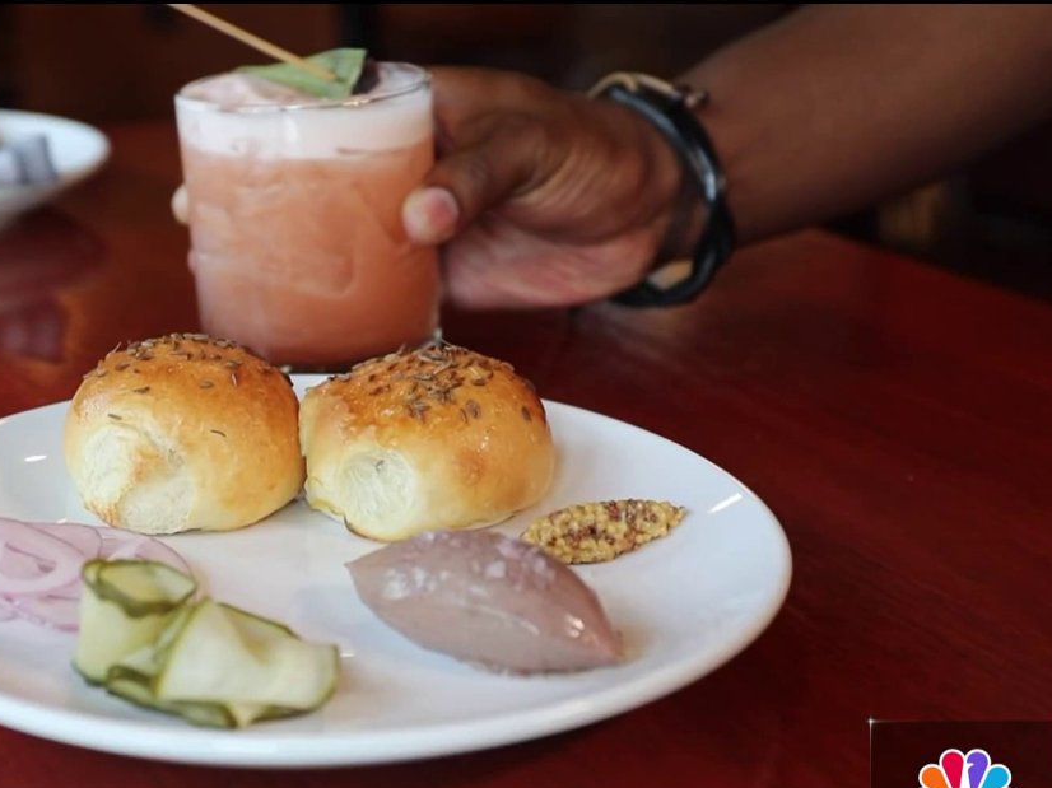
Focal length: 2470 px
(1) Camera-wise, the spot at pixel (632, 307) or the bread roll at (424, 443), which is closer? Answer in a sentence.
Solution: Weighing the spot at pixel (632, 307) against the bread roll at (424, 443) for camera distance, the nearer is the bread roll at (424, 443).
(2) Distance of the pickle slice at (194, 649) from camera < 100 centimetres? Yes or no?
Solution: Yes.
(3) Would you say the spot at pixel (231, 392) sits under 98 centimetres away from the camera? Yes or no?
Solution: Yes.
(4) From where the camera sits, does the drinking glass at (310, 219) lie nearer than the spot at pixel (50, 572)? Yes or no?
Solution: No.
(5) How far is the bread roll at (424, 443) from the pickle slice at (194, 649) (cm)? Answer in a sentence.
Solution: The vector from the bread roll at (424, 443) to the pickle slice at (194, 649) has a length of 12.8 centimetres.
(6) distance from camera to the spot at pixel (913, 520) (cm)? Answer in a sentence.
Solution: The camera is separated from the spot at pixel (913, 520) by 72.3 centimetres.
